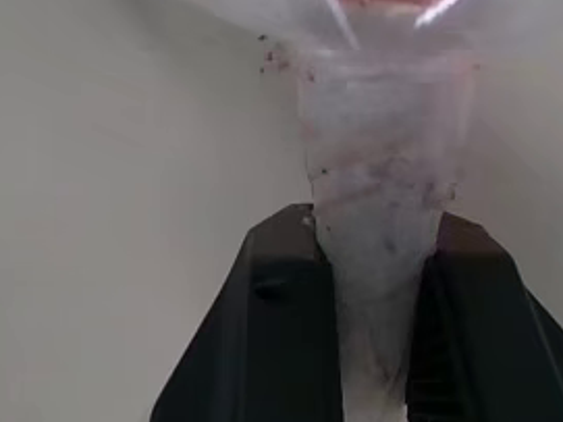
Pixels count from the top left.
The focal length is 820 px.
Taking depth into account, what's the distance between the spot at (329, 375) and the spot at (327, 219), in cm? Leave out the unit. Answer: 2
Taking depth into account, what's the distance between the spot at (354, 129) and the spot at (435, 337), in cm? Leave out the unit. Answer: 2
How much distance separates the camera from the spot at (329, 375), in cm? Leave out the unit. Answer: 7
